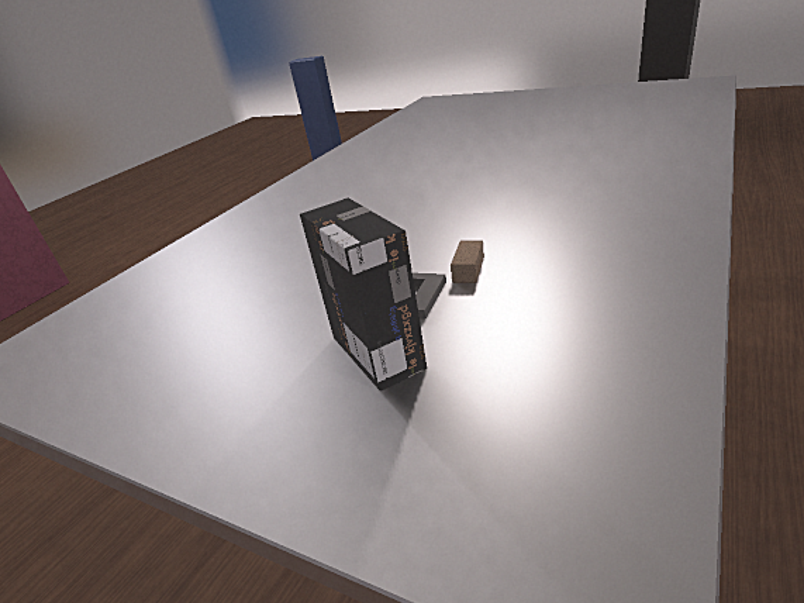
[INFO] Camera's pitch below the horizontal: 31 degrees
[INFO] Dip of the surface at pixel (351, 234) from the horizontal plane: 0 degrees
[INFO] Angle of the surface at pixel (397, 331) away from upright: 0 degrees
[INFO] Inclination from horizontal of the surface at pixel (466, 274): 90 degrees
